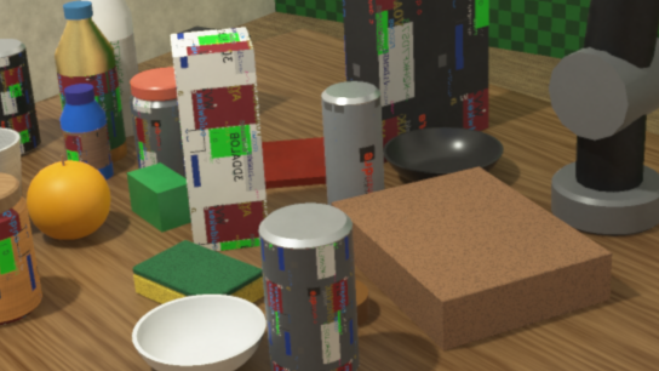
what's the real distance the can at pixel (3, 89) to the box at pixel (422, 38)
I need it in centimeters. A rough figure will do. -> 46 cm.
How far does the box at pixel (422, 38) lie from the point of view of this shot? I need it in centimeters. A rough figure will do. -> 116 cm.
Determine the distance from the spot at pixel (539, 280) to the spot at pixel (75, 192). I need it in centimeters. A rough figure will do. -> 43 cm.
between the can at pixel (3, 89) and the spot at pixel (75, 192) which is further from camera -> The can at pixel (3, 89).
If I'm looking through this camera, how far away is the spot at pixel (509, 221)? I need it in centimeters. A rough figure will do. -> 95 cm.
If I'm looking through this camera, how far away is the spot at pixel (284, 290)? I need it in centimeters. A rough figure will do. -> 78 cm.
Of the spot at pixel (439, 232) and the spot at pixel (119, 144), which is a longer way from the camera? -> The spot at pixel (119, 144).
